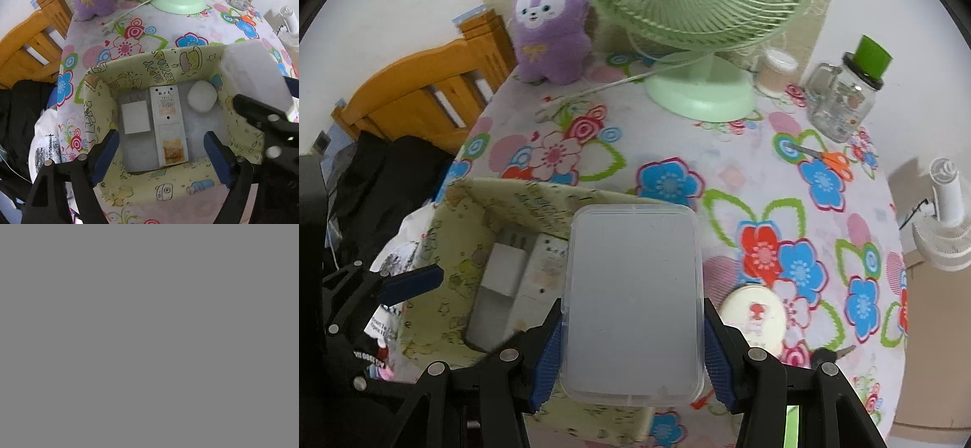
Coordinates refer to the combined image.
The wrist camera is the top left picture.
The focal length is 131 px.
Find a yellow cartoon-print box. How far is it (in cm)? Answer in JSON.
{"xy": [164, 73], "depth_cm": 17.8}
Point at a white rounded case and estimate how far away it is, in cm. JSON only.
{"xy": [202, 99], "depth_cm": 19.9}
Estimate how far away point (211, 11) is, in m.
0.310
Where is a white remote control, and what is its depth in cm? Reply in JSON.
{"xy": [169, 124], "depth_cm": 18.6}
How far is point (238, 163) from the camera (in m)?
0.065
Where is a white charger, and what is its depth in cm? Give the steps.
Pixel: (135, 117)
Opposite edges: (133, 102), (137, 132)
Size in pixels = sqrt((137 - 133)**2 + (132 - 102)**2) = 30 px
Actual size ~ 4.5 cm
Distance = focal length * actual size / size in pixels = 131 * 4.5 / 30 = 19.6 cm
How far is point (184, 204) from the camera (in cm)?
16.8
